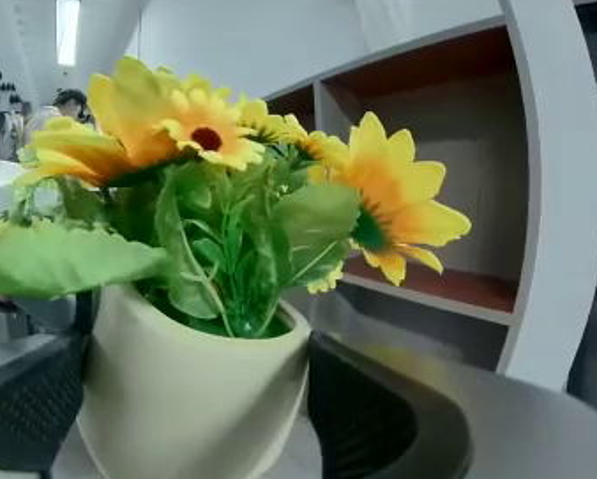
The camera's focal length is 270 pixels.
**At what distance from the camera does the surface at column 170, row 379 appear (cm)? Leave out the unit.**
6.4

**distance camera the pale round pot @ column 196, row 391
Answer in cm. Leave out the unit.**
6.6

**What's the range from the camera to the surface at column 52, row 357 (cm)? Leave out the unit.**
5.1

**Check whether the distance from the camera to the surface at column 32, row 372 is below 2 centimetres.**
No

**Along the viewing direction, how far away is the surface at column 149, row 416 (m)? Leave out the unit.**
0.063

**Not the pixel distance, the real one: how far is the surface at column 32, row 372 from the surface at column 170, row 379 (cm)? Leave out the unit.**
3.8

